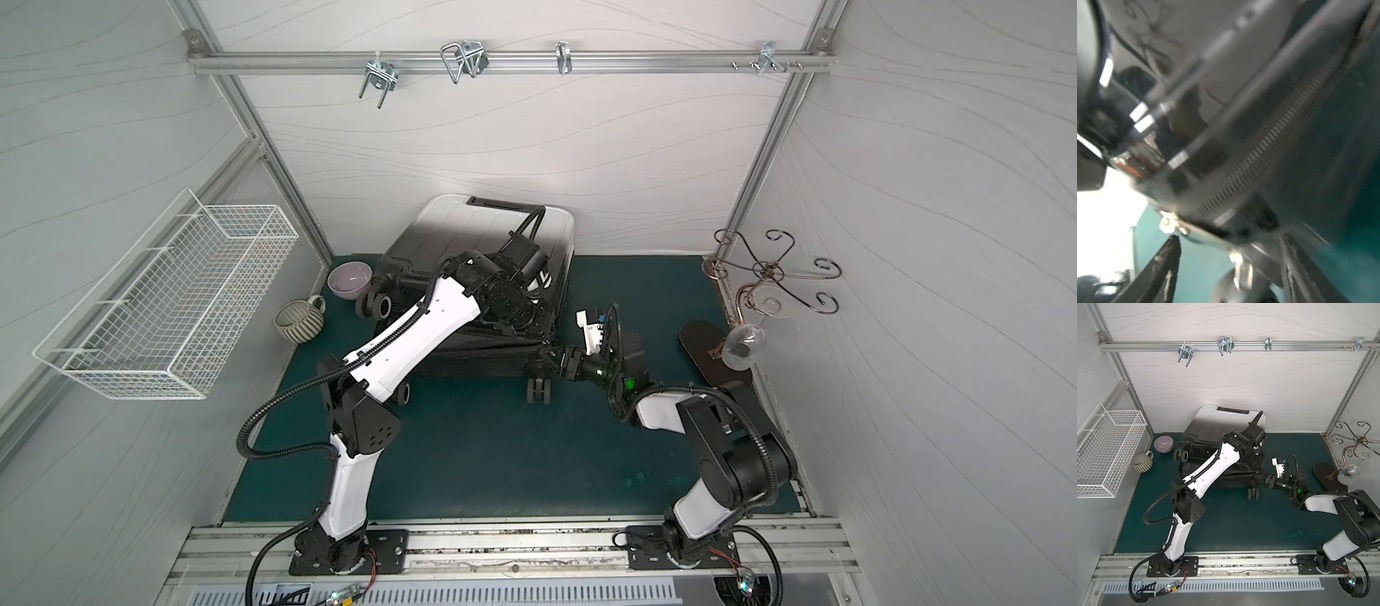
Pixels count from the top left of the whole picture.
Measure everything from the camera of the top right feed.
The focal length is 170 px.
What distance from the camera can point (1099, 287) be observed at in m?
0.398

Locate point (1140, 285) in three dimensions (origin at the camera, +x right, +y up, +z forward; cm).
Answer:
(-3.2, -4.5, 6.1)

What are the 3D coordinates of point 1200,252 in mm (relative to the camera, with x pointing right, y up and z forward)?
(-52, -170, 305)

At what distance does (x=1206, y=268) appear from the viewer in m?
0.277

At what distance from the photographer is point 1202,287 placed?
0.264 metres

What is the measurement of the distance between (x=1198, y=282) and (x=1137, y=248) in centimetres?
35.3

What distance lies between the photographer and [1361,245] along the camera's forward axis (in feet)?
0.520

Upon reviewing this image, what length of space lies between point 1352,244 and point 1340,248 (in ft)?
0.039

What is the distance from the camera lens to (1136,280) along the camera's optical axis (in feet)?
0.204

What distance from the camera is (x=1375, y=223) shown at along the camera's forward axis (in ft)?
0.516

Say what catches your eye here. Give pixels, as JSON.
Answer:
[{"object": "zipper track", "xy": [1267, 147]}]

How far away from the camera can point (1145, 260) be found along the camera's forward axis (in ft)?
1.471

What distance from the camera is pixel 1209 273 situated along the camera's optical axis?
0.878ft
